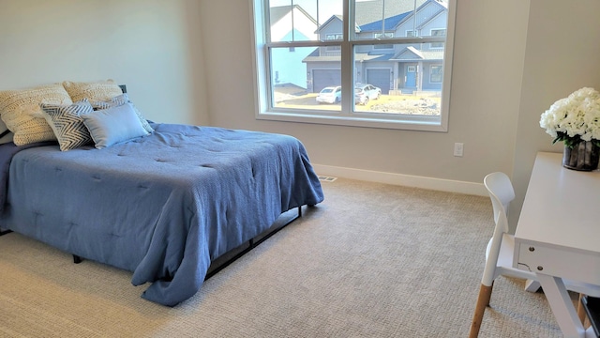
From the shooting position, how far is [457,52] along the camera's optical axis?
3.51 m

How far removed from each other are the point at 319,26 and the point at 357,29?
0.40 metres

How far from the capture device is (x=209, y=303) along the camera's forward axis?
2.23 m

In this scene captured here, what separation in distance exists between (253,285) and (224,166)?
2.31ft

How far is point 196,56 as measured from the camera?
185 inches

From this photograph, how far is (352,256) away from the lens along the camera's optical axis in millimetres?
2678

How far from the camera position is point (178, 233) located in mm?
2195

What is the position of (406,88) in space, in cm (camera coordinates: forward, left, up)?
(389, -97, 73)

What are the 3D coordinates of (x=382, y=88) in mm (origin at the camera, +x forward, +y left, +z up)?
(4008, -777, 750)

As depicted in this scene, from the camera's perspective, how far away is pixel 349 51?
4055 millimetres

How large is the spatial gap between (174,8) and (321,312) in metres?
3.51

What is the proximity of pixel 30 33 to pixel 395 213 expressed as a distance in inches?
122

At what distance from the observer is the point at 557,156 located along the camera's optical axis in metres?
2.26

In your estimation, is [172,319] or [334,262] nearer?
[172,319]

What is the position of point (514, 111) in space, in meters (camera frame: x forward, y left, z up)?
(3.41, -1.71, 0.46)

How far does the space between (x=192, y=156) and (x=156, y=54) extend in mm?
1994

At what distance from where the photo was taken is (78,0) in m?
3.51

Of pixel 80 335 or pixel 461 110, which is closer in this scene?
pixel 80 335

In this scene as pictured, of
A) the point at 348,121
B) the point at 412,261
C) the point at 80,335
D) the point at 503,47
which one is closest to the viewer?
the point at 80,335

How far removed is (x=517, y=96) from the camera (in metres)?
3.37

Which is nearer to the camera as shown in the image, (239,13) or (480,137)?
(480,137)

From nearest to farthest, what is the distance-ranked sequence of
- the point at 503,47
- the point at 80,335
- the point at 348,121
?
the point at 80,335
the point at 503,47
the point at 348,121

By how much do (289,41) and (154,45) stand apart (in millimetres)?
1337
